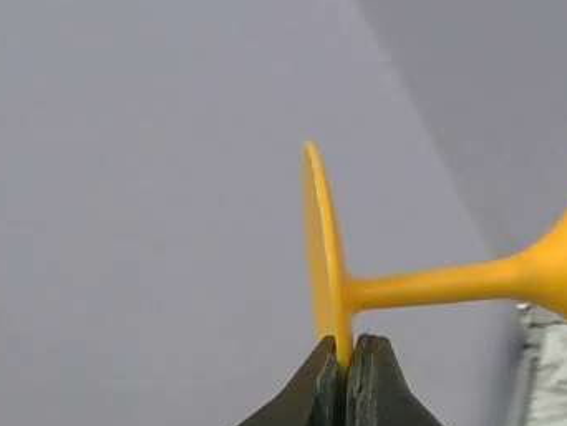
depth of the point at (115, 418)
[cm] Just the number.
33.2
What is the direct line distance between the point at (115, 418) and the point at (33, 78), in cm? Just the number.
16.6
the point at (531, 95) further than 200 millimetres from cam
yes
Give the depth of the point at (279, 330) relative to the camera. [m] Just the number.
0.432
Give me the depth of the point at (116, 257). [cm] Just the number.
34.4
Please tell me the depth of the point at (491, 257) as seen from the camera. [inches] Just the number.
29.1
